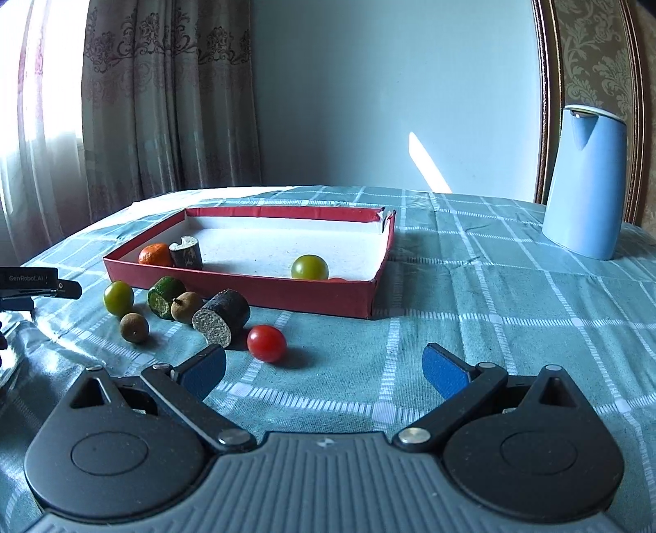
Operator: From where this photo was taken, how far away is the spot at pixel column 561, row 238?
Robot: around 37.2cm
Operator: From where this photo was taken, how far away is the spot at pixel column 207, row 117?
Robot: around 112.5cm
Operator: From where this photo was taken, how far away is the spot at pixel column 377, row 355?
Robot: around 20.8cm
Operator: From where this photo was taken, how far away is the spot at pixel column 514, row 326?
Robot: around 22.1cm
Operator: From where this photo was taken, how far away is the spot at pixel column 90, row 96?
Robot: around 65.3cm
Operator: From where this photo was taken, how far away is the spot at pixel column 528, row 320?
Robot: around 22.6cm
